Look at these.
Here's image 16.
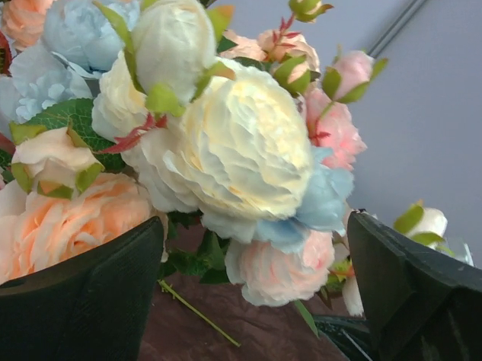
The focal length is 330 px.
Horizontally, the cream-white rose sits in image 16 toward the left.
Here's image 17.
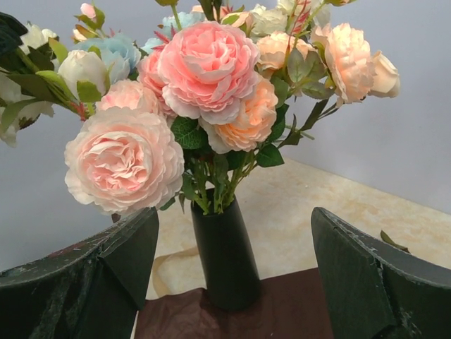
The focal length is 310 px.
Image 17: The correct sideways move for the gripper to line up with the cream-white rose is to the right.
